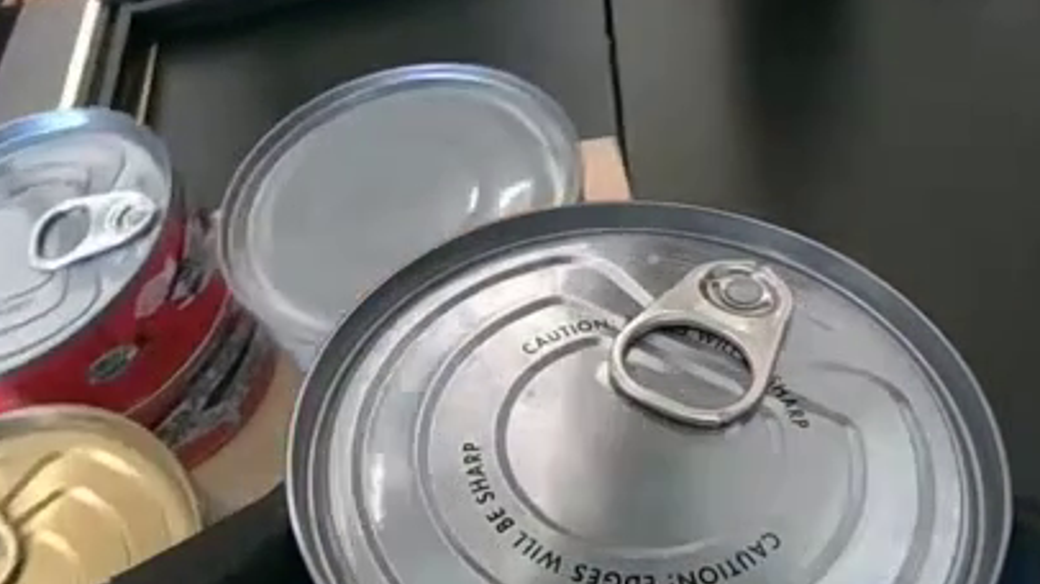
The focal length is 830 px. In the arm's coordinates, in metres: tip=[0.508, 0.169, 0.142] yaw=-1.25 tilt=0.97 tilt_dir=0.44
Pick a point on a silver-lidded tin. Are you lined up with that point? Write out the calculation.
Silver-lidded tin: at (654, 490)
Where the gripper would land if it went straight down: (644, 514)
Offset right in the image ≈ 0.003 m
Offset up in the image ≈ -0.005 m (measured in the arm's xy plane; from this camera angle, the point appears above the landing spot)
Image right, in the arm's axes = (cos(yaw), sin(yaw)) = (cos(-1.25), sin(-1.25)) = (0.315, -0.949)
Image up, in the arm's axes = (-sin(yaw), cos(yaw)) = (0.949, 0.315)
Move = offset right × image right + offset up × image up = 0.003 × (0.315, -0.949) + (-0.005) × (0.949, 0.315) = (-0.004, -0.004) m
New position = tip + move = (0.508, 0.169) + (-0.004, -0.004) = (0.504, 0.165) m
Length of the move = √((-0.004)² + (-0.004)²) = 0.006 m
Lined up (within 0.02 m)? 0.006 < 0.02, so yes
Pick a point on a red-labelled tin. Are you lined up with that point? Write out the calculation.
Red-labelled tin: at (11, 247)
Where the gripper would land if it went straight down: (644, 514)
Offset right in the image ≈ -0.155 m
Offset up in the image ≈ 0.096 m
Image right, in the arm's axes = (cos(yaw), sin(yaw)) = (cos(-1.25), sin(-1.25)) = (0.315, -0.949)
Image up, in the arm's axes = (-sin(yaw), cos(yaw)) = (0.949, 0.315)
Move = offset right × image right + offset up × image up = -0.155 × (0.315, -0.949) + 0.096 × (0.949, 0.315) = (0.042, 0.177) m
New position = tip + move = (0.508, 0.169) + (0.042, 0.177) = (0.550, 0.346) m
Length of the move = √(0.042² + 0.177²) = 0.182 m
Lined up (within 0.02 m)? 0.182 ≥ 0.02, so no
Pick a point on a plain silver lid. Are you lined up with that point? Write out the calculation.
Plain silver lid: at (393, 170)
Where the gripper would land if it went straight down: (644, 514)
Offset right in the image ≈ -0.057 m
Offset up in the image ≈ 0.107 m
Image right, in the arm's axes = (cos(yaw), sin(yaw)) = (cos(-1.25), sin(-1.25)) = (0.315, -0.949)
Image up, in the arm's axes = (-sin(yaw), cos(yaw)) = (0.949, 0.315)
Move = offset right × image right + offset up × image up = -0.057 × (0.315, -0.949) + 0.107 × (0.949, 0.315) = (0.084, 0.088) m
New position = tip + move = (0.508, 0.169) + (0.084, 0.088) = (0.592, 0.257) m
Length of the move = √(0.084² + 0.088²) = 0.122 m
Lined up (within 0.02 m)? 0.122 ≥ 0.02, so no
